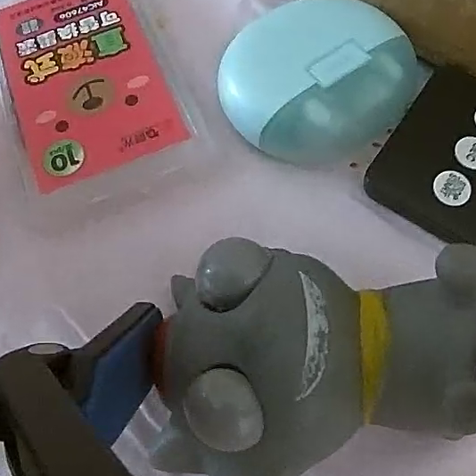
What depth would a depth sensor at the camera report for the card? Give it in centimetres.
=> 18.4
What depth would a depth sensor at the camera report for the grey toy dog? Give it in centimetres.
=> 10.8
What depth would a depth sensor at the camera report for the light blue oval case? Give it in centimetres.
=> 17.7
Next, the distance between the card located at column 91, row 96 and the light blue oval case located at column 314, row 80. Give it in centimetres.
=> 6.5
I'd like to know the width of the light blue oval case. Give it in centimetres.
=> 5.6
